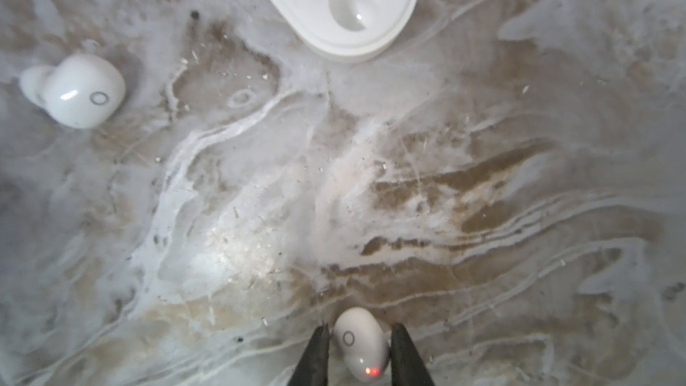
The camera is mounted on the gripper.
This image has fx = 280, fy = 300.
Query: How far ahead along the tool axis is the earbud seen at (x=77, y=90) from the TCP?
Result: Roughly 2.1 cm
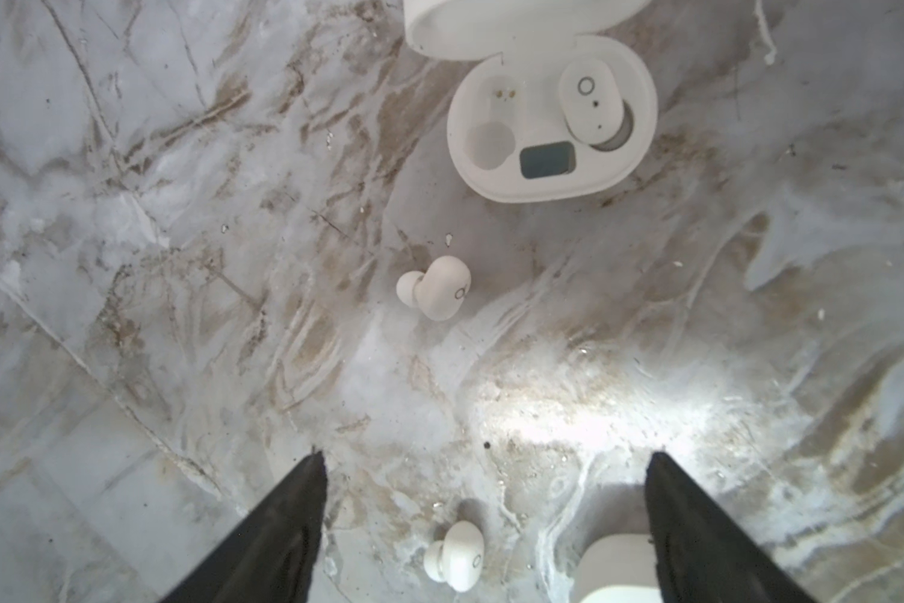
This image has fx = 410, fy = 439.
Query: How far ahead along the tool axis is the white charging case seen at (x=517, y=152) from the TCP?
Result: Roughly 5.4 cm
